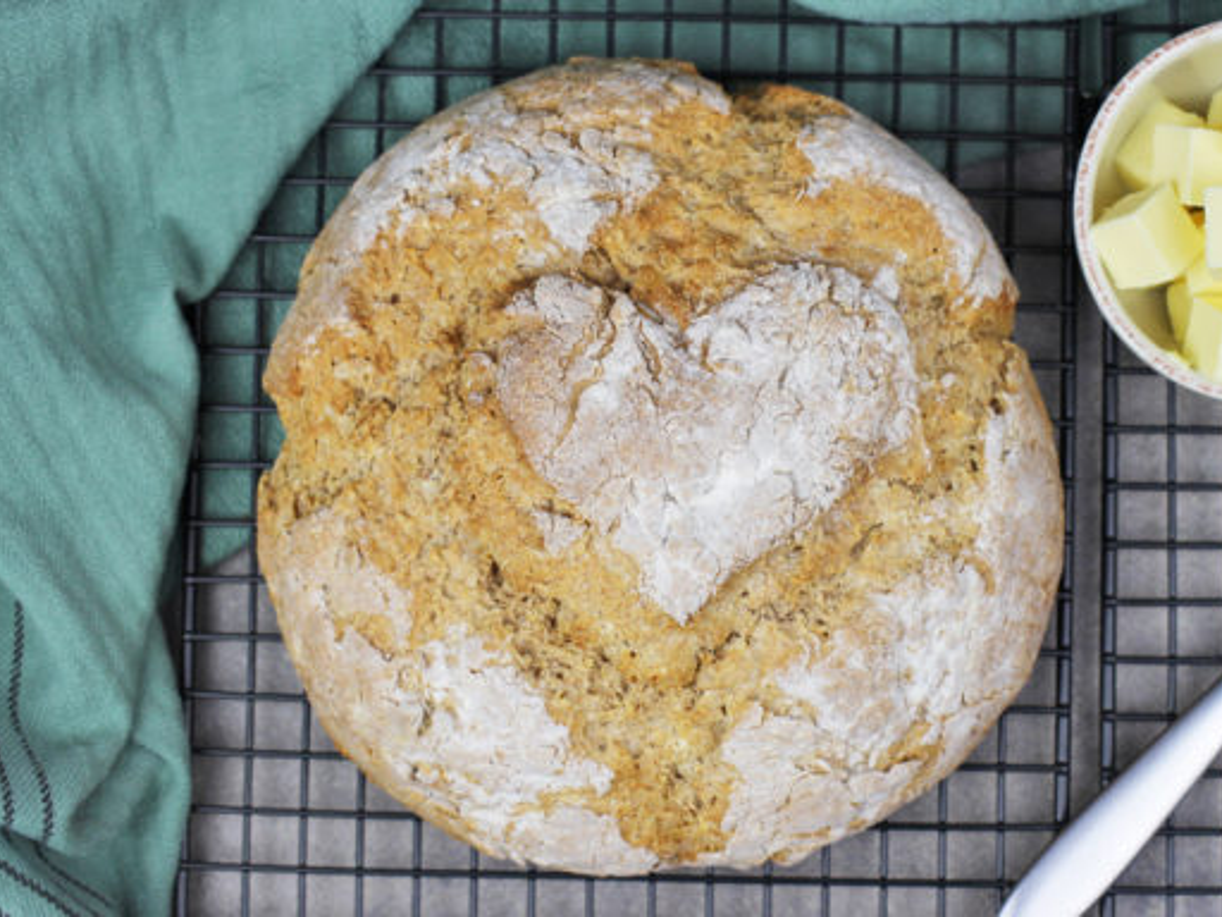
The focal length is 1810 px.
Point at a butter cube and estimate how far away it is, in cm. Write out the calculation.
Pixel: (1146, 237)
Edges: (1103, 259), (1187, 218)
Span in pixels = sqrt((1187 - 1103)**2 + (259 - 218)**2) = 93 px
Physical span ~ 2.1 cm
Depth = focal length * physical span / span in pixels = 1810 * 2.1 / 93 = 40.9 cm
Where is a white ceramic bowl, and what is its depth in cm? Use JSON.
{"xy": [1192, 89], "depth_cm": 43.9}
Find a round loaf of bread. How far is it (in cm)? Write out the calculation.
Pixel: (659, 476)
Edges: (516, 82), (795, 856)
Span in pixels = sqrt((795 - 516)**2 + (856 - 82)**2) = 823 px
Physical span ~ 18.1 cm
Depth = focal length * physical span / span in pixels = 1810 * 18.1 / 823 = 39.8 cm
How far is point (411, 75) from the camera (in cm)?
46.9
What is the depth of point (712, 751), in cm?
40.3
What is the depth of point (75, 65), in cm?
44.0
